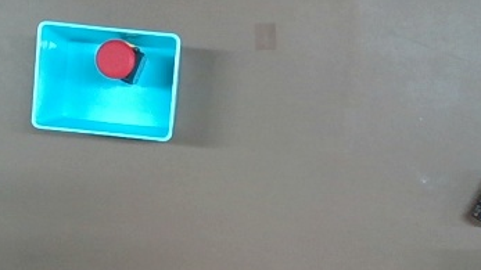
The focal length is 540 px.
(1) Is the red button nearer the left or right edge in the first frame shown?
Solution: left
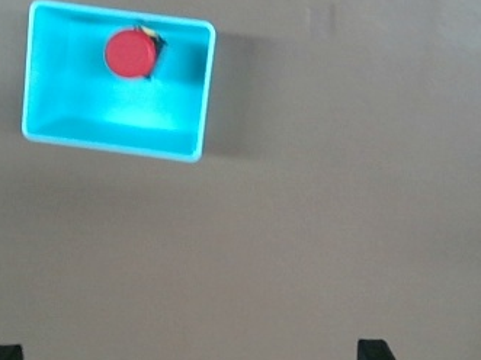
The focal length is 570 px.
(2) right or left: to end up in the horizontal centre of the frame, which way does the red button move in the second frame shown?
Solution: right
